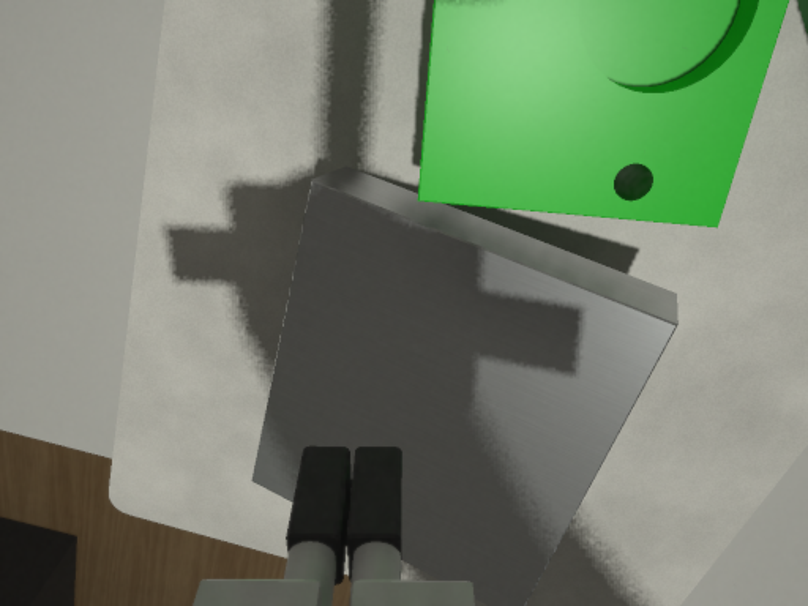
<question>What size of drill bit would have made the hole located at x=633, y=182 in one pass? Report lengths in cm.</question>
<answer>1 cm</answer>
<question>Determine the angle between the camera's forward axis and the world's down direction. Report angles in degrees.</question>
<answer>27 deg</answer>
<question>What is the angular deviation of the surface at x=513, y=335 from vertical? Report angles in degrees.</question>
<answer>73 deg</answer>
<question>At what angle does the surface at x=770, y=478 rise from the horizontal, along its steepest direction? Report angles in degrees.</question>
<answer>2 deg</answer>
